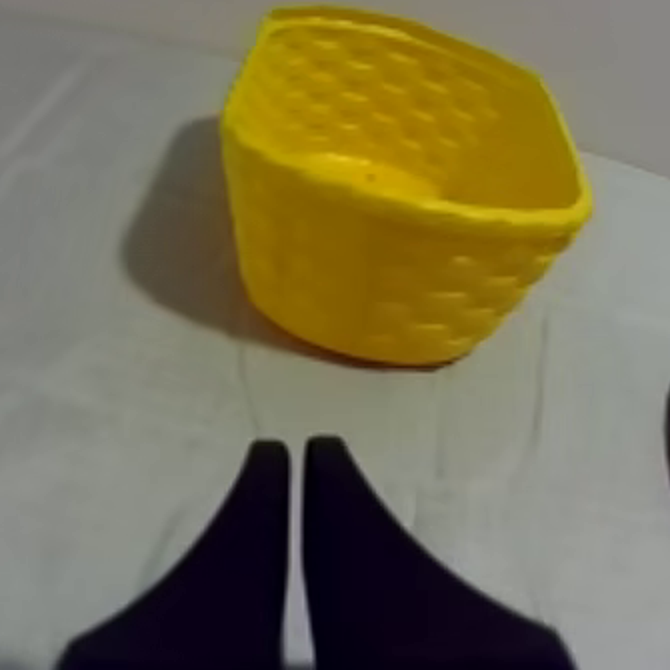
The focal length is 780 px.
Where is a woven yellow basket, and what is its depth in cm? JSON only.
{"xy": [375, 143], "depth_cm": 56.0}
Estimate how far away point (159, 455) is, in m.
0.346
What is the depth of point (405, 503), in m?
0.349
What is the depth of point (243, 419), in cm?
37.1
